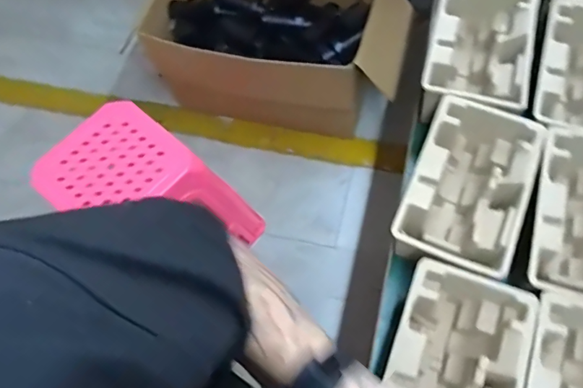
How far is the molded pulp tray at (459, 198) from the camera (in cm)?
63.5
